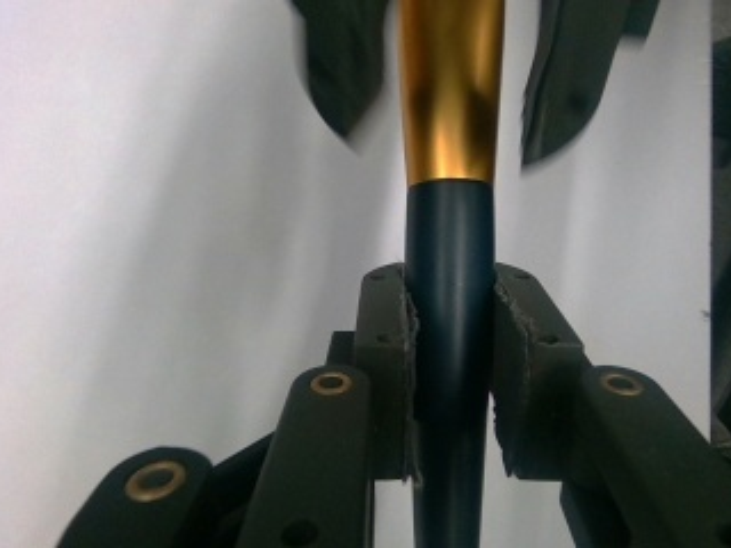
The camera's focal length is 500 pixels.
Compute the depth of the brush in camera coordinates. Tell me briefly. -> Its depth is about 8.4 cm.
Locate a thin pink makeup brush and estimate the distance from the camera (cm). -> I can't answer that: there isn't a thin pink makeup brush in the photo.
Out of the spot at pixel 147,113 and the spot at pixel 49,414, which is closer in? Tell me briefly. -> The spot at pixel 49,414 is the nearer one.
Using depth, how far is the spot at pixel 106,90 from the spot at pixel 563,416? Tell me briefly. -> Just about 20.4 cm.
